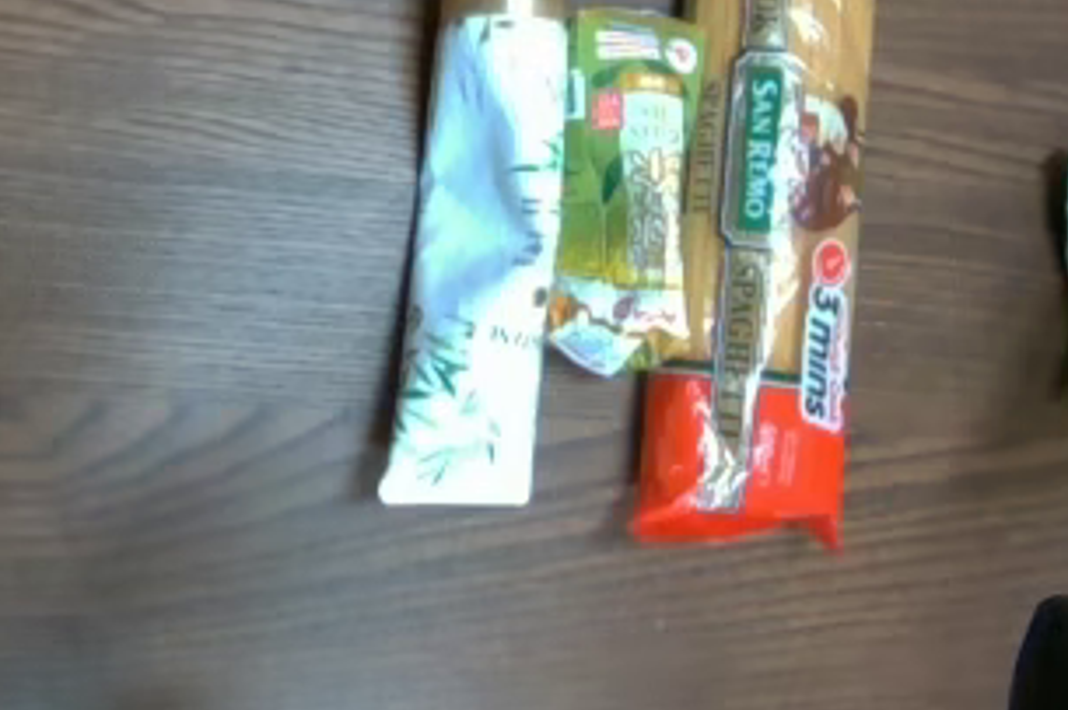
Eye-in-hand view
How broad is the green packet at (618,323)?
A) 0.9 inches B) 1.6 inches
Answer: B
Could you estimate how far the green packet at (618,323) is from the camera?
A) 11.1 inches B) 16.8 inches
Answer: B
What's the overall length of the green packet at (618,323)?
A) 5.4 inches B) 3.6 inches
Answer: A
